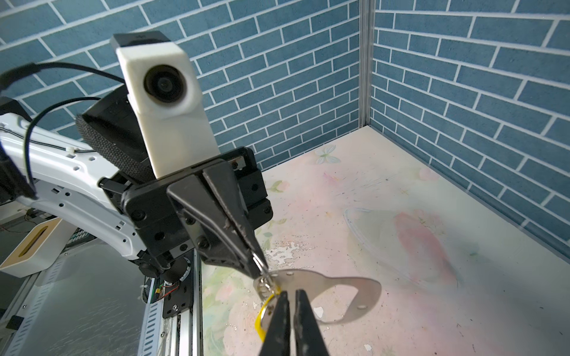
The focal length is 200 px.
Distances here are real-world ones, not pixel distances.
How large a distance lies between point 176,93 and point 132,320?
0.608 meters

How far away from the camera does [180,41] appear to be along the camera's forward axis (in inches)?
20.04

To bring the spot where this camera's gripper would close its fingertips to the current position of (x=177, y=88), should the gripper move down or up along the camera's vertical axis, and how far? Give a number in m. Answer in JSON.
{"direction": "up", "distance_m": 0.099}

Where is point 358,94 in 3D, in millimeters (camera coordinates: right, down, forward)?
(265, -335, 778)

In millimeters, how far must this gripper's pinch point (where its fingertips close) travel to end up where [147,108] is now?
115

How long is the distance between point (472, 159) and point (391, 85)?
314 mm

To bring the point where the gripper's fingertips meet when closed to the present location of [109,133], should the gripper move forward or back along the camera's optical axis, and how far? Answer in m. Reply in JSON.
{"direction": "forward", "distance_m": 0.064}

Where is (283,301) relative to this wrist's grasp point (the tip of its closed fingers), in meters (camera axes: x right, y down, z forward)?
(-0.002, -0.005, -0.010)

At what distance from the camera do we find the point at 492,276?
38.8 centimetres

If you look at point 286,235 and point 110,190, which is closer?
point 110,190

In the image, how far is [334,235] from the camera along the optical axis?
1.701ft

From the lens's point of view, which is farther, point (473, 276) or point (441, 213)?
point (441, 213)

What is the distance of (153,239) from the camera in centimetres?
13.4

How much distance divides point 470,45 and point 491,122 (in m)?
0.156

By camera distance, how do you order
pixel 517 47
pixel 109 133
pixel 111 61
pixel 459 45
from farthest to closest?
pixel 111 61 → pixel 459 45 → pixel 517 47 → pixel 109 133

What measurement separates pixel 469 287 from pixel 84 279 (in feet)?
3.254

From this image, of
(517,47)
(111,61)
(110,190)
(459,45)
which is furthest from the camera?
(111,61)

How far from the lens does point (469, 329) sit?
34.5 cm

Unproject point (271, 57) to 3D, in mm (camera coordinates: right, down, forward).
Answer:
(-55, -361, 601)

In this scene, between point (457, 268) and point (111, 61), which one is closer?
point (457, 268)

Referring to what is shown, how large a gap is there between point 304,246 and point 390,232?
0.214 metres

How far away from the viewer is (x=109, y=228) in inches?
14.55

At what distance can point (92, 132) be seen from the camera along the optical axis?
15.4 centimetres

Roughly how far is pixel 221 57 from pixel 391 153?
589 millimetres

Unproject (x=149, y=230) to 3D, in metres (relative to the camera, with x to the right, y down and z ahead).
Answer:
(-0.092, 0.027, 0.131)

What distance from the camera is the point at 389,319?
0.378 metres

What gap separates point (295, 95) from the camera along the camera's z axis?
69.4 cm
